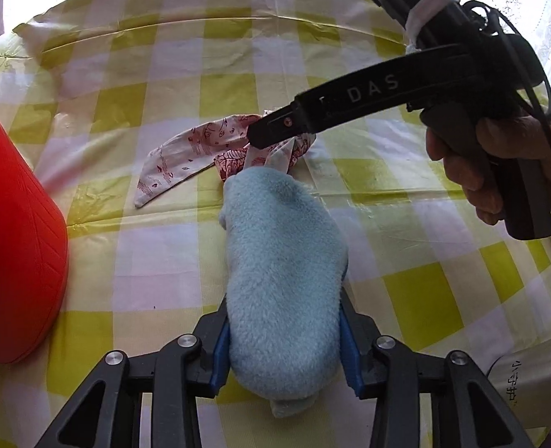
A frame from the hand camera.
As seen in the photo, which lies farther from the camera: pixel (203, 404) or pixel (421, 65)? Answer: That would be pixel (203, 404).
Depth estimate for pixel (372, 87), please. Answer: 84 mm.
Measure how far pixel (216, 403) and pixel (421, 65) are from each other. Answer: ~176 mm
